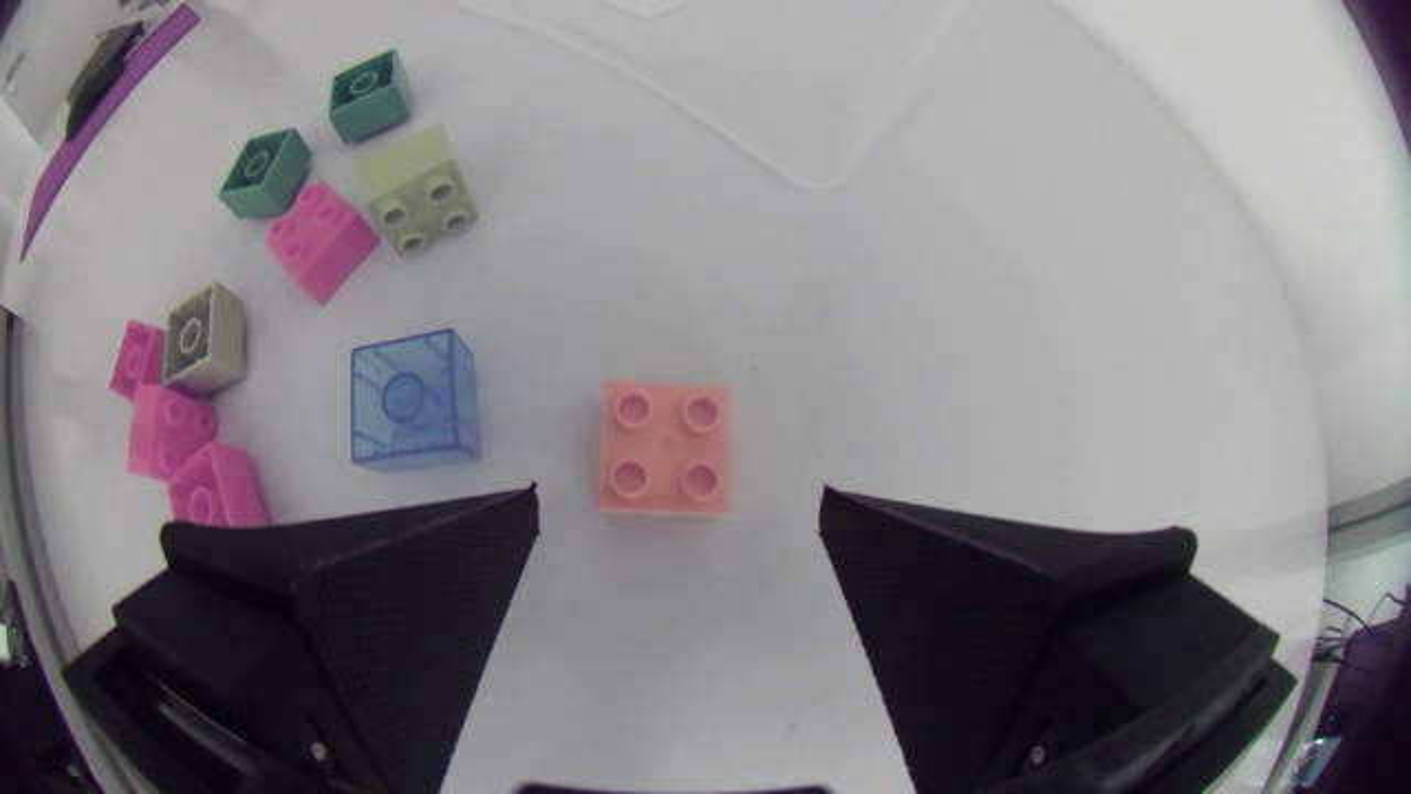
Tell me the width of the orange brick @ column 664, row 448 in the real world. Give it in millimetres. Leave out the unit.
30

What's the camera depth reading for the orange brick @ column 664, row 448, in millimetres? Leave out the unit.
117

